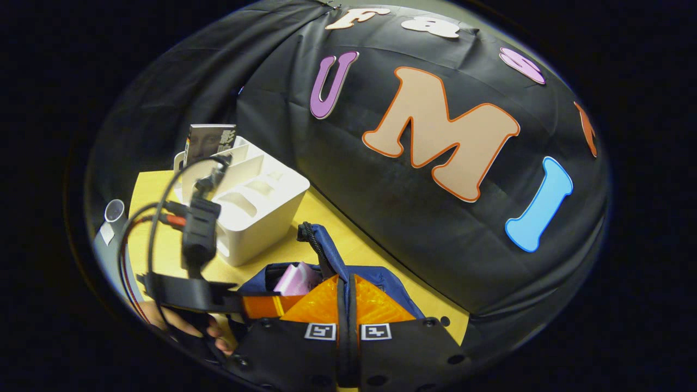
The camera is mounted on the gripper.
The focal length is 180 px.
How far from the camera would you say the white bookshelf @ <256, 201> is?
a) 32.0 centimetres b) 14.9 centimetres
a)
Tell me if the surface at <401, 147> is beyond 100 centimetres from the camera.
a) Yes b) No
b)
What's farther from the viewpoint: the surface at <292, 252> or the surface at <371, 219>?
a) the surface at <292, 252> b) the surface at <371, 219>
b)
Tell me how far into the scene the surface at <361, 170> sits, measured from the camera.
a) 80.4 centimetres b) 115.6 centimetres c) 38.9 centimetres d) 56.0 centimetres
d)
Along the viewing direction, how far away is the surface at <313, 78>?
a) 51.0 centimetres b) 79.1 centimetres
a)
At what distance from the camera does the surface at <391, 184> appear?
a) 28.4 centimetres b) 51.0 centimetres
b)
